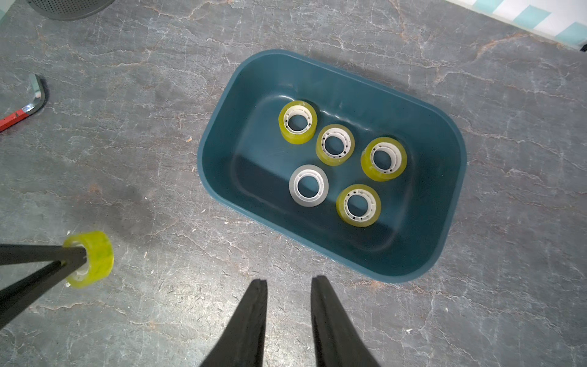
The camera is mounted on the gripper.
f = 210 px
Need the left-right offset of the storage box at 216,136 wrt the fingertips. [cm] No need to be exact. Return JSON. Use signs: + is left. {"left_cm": 8}
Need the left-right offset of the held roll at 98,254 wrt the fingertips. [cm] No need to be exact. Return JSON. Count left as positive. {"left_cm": 19}
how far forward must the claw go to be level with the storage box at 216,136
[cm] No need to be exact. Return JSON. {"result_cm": 16}
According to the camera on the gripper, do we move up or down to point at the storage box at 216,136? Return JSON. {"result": "up"}
